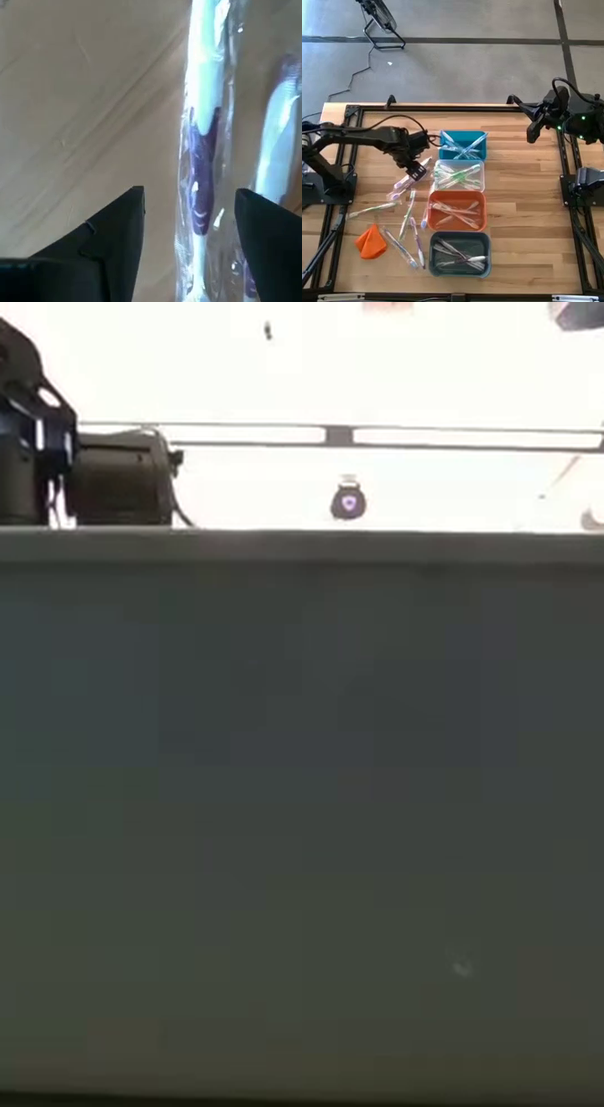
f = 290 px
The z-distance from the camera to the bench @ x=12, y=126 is 12.1 centimeters.
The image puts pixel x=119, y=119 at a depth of 12.2 centimeters.
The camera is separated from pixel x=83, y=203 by 13.1 centimeters.
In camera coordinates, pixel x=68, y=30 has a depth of 11.2 centimeters.
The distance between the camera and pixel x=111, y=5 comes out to 11.1 centimeters.
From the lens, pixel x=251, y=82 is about 12.0 centimeters away.
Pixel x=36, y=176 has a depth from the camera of 12.7 centimeters.
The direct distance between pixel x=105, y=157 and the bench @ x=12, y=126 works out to 4.0 centimeters.
